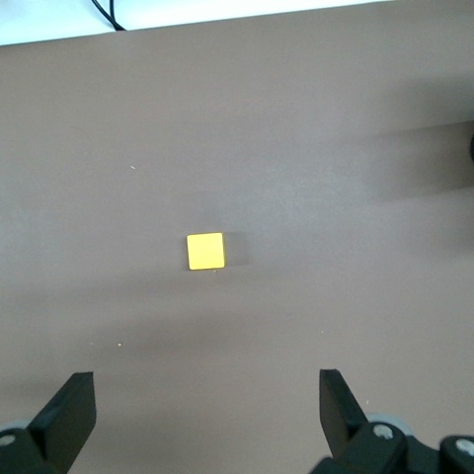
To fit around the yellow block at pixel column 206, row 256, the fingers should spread 5.0cm.
